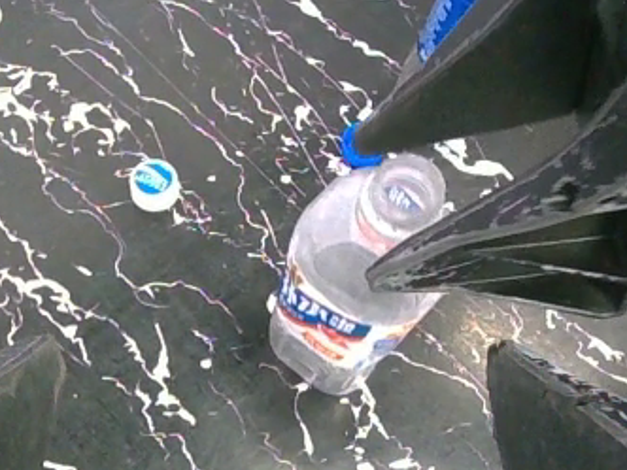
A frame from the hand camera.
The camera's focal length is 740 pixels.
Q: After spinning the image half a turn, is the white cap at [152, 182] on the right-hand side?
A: yes
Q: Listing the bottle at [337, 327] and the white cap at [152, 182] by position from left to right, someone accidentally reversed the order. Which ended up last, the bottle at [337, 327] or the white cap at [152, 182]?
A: the white cap
